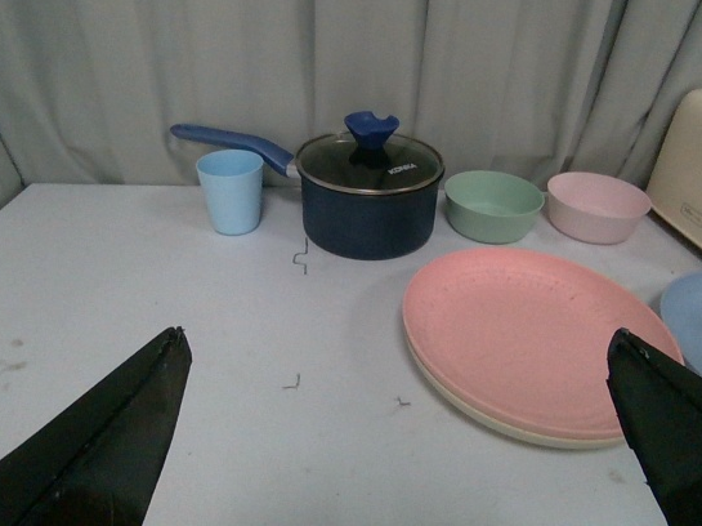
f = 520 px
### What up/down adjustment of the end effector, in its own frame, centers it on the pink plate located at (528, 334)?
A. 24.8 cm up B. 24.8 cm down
B

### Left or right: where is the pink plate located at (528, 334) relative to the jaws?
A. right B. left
A

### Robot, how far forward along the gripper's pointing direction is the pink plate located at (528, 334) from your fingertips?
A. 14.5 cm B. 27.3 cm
B

